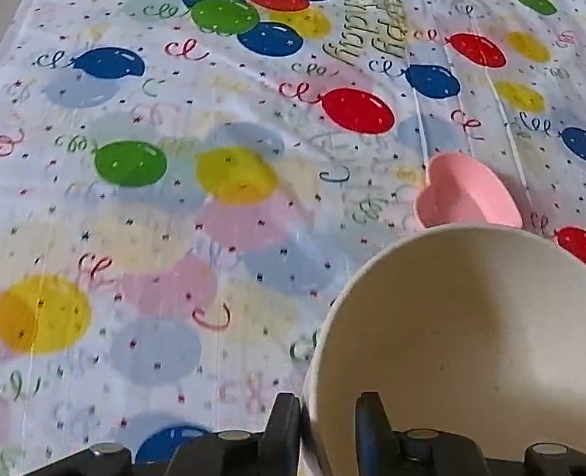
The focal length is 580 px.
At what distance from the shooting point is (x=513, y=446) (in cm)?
17.0

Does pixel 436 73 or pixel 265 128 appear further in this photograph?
pixel 436 73

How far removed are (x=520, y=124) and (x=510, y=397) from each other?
0.30 m

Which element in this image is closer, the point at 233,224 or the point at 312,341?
the point at 312,341

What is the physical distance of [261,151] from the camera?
1.204 feet

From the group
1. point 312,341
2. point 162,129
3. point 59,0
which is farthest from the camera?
point 59,0

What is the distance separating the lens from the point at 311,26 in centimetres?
44.4

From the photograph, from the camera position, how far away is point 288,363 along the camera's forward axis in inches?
11.65

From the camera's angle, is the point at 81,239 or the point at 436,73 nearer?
the point at 81,239

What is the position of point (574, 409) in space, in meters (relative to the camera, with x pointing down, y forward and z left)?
(0.056, 0.169, -0.092)

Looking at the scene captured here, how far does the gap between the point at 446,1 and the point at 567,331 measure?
41.1 centimetres

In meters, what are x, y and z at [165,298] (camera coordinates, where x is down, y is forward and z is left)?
(0.032, 0.305, 0.068)

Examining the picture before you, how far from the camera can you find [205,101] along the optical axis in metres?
0.38

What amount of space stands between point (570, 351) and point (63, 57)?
377 millimetres

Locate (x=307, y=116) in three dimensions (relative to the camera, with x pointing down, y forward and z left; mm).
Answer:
(-83, 391, -10)

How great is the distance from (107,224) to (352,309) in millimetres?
210

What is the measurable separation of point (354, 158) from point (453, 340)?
219 mm

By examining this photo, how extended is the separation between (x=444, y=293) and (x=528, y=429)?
55 millimetres

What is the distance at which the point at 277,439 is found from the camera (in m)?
0.11

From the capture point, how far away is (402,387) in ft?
0.55

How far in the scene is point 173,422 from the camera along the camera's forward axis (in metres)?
0.27

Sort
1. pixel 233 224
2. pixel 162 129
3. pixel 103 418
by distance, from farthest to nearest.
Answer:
pixel 162 129, pixel 233 224, pixel 103 418

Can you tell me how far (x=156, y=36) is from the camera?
0.41 m
